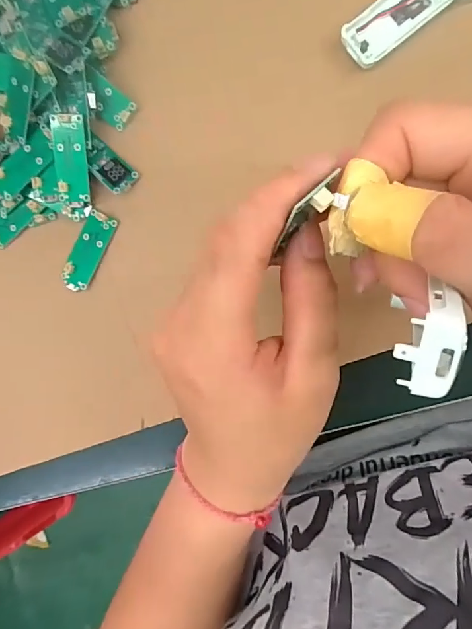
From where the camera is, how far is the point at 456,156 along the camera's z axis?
0.395 feet

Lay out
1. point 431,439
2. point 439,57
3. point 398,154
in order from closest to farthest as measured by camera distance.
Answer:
1. point 398,154
2. point 439,57
3. point 431,439

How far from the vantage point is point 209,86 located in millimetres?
255

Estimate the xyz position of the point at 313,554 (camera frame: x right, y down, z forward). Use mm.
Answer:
(37, 113, 209)

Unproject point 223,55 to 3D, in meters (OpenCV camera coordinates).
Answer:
(-0.007, -0.149, 0.254)

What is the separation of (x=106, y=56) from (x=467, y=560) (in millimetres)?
315

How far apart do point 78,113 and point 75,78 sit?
0.018 m

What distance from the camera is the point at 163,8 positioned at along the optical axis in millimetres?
257

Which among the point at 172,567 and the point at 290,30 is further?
the point at 290,30

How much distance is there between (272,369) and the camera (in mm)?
151

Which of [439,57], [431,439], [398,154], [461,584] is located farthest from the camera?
[431,439]

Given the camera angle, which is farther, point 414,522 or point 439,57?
point 439,57

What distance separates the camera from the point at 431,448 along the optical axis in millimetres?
281

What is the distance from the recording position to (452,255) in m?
0.110

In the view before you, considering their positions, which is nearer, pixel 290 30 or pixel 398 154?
pixel 398 154

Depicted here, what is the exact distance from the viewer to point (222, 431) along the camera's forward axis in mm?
156

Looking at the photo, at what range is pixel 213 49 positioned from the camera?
25.5 centimetres

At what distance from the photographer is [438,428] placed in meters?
0.297

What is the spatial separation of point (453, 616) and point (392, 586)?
0.025 m

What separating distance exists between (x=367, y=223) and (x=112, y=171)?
188mm

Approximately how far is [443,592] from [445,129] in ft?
0.566

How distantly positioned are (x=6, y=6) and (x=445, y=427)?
1.228ft

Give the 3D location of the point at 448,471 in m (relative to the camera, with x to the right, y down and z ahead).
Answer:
(0.114, 0.084, 0.237)
